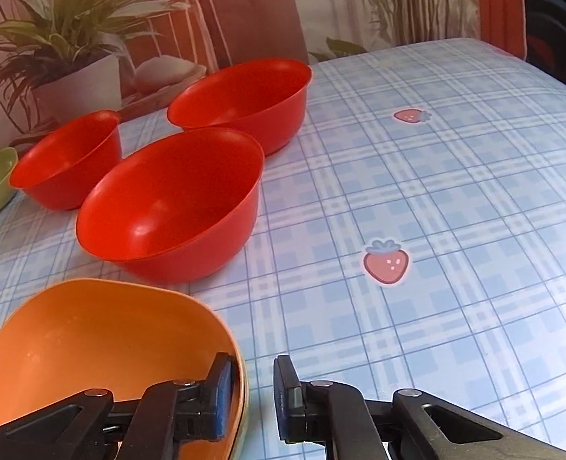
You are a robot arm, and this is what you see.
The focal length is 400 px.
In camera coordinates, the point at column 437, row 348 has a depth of 171 mm.
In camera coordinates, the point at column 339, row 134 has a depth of 315 mm.
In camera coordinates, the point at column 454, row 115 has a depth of 306 mm.
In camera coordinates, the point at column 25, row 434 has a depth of 61 mm.
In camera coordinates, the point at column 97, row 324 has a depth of 180 mm.
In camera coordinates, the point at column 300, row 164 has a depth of 295 mm.
